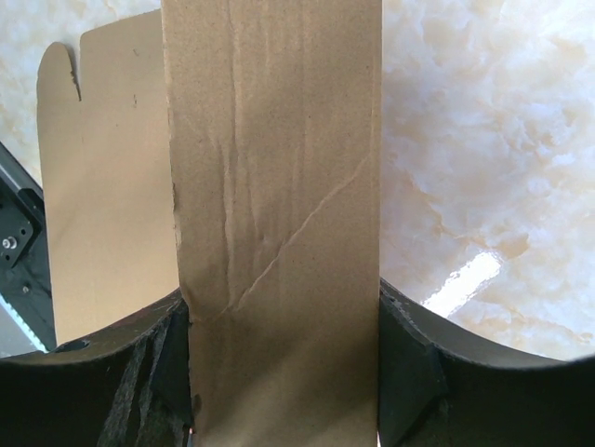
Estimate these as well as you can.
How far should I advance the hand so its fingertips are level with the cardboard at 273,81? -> That'd be 1.3 cm.
